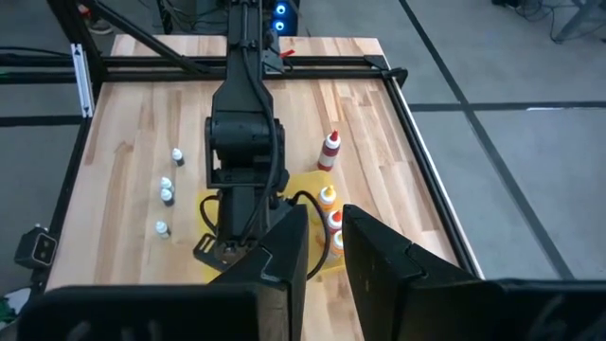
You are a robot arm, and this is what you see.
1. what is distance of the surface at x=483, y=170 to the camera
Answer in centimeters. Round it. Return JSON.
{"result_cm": 186}
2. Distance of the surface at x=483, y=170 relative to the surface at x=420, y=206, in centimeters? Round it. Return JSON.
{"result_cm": 147}
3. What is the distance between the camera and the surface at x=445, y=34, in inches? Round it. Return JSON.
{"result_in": 104}
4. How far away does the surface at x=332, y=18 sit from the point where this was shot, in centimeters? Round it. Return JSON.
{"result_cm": 257}
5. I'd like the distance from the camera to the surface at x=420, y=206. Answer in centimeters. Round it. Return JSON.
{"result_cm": 66}
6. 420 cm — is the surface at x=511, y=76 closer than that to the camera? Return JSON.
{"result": true}
